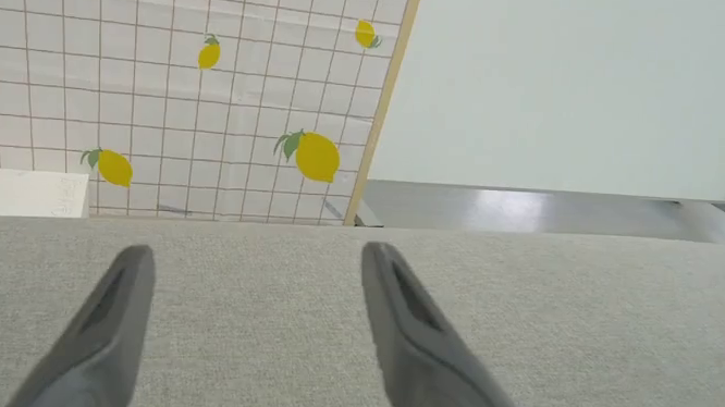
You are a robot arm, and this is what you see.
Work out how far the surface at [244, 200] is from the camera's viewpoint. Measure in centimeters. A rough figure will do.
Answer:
about 91 centimeters
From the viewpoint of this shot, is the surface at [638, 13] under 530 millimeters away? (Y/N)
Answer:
N
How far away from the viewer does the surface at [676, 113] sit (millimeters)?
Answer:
about 1405 millimeters
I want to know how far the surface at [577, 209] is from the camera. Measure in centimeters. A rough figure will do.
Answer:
about 153 centimeters
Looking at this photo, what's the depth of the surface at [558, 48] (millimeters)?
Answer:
about 1193 millimeters
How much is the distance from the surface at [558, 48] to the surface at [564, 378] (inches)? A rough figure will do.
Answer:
about 40 inches
